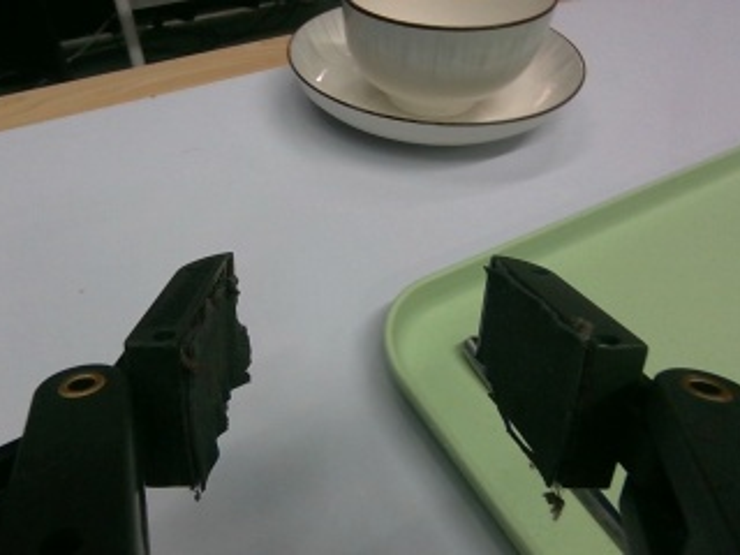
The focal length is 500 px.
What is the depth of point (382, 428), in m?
0.176
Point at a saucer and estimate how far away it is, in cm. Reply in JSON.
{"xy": [394, 126], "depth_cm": 26.2}
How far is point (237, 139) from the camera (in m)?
0.303
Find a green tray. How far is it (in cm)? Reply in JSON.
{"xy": [683, 255], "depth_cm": 22.9}
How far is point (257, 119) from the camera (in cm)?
31.9
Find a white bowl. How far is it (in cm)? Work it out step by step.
Position in the image: (442, 52)
Edges: (354, 57), (533, 57)
Apparent size = 533 − 354 = 179 px
Real size ≈ 9.3 cm
Distance = focal length × real size / apparent size = 500 × 9.3 / 179 = 26.0 cm
